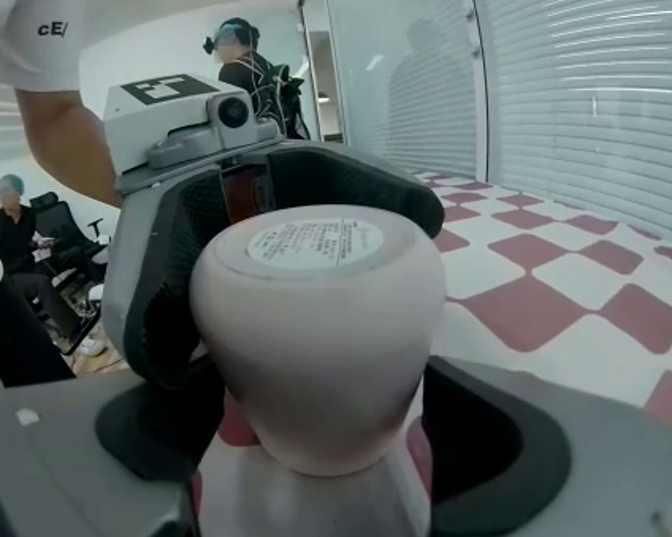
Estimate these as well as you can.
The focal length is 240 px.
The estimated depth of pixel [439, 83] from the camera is 55cm.
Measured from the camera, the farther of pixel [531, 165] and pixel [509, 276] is pixel [531, 165].
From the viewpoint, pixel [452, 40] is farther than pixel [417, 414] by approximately 32cm.
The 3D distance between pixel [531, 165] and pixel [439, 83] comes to 37cm.
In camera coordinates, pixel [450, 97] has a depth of 54cm.
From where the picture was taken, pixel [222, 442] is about 11cm away.
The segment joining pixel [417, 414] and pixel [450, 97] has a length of 75cm.
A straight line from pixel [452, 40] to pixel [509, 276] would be 67cm long.
